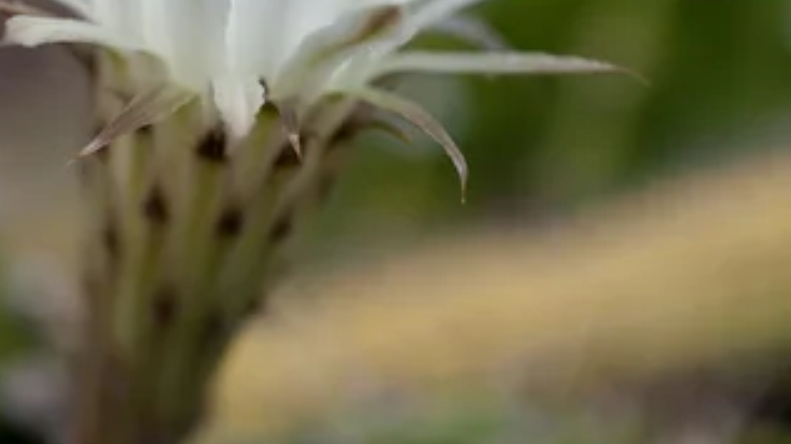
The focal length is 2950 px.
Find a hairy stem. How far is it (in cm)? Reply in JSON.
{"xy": [165, 305], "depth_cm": 33.5}
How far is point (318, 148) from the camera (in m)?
0.328
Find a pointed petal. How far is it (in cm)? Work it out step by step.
Position in the image: (495, 63)
Opposite edges: (383, 61), (632, 71)
Apparent size = sqrt((632 - 383)^2 + (71 - 61)^2) = 249 px
Actual size ≈ 2.8 cm
Depth = focal length * actual size / apparent size = 2950 * 2.8 / 249 = 33.2 cm
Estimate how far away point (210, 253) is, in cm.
33.1
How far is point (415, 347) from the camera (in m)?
0.491
